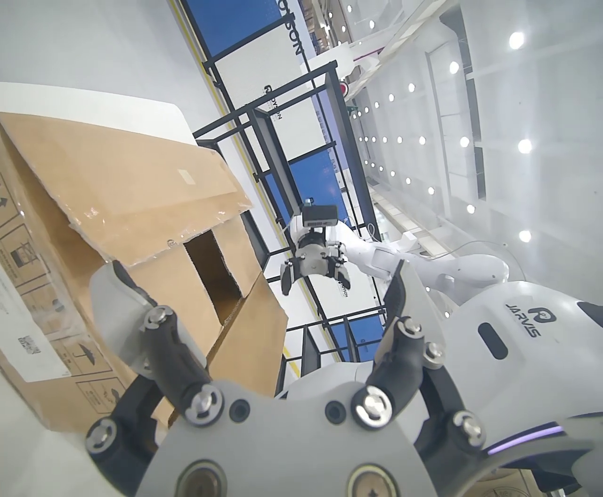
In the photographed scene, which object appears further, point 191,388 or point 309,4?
point 309,4

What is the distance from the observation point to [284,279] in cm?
41.7

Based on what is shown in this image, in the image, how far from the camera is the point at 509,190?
3982mm

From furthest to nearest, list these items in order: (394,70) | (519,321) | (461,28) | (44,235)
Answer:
(394,70), (461,28), (519,321), (44,235)

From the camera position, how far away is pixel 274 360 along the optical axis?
340 mm

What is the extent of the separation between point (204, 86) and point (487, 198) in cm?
550.8

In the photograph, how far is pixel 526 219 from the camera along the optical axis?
3.832 meters

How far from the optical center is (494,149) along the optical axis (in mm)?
3947

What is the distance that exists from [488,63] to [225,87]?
434.0 cm

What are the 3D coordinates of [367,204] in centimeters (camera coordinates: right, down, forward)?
(36.7, -21.9, 103.9)

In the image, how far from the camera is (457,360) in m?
0.364

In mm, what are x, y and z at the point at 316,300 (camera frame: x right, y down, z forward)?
(441, 769, 3566)

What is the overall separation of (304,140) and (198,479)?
3.113 metres

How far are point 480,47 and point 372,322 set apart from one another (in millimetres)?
4900

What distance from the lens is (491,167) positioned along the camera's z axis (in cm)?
415.0

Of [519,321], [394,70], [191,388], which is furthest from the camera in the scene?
[394,70]

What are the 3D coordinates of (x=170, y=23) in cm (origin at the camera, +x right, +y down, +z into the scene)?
(-114.2, -221.6, 199.3)

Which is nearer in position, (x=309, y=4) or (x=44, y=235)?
(x=44, y=235)

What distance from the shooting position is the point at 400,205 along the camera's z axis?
6342mm

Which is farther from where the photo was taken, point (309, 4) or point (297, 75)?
point (309, 4)

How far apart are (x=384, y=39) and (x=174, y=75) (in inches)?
174.11

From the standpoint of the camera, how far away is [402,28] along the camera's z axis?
378.9cm

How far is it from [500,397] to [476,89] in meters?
5.609
